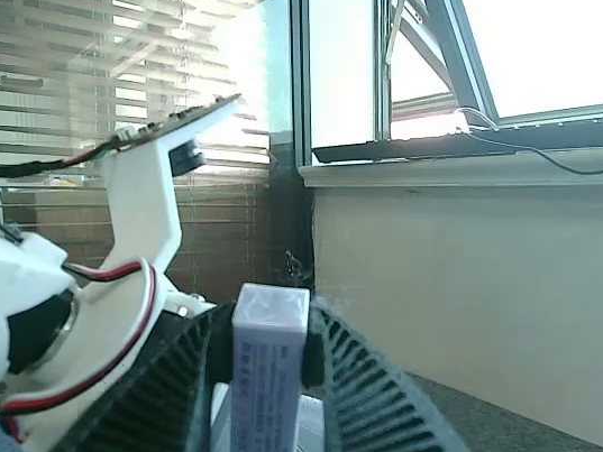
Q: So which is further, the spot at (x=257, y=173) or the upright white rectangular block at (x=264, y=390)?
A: The spot at (x=257, y=173) is further.
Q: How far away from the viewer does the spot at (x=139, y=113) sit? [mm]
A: Approximately 664 millimetres.
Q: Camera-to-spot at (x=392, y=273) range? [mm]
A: That's 660 millimetres.
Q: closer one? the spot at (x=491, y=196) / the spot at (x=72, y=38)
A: The spot at (x=491, y=196) is closer to the camera.
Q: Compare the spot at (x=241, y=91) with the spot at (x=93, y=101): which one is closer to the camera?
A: The spot at (x=93, y=101) is closer to the camera.
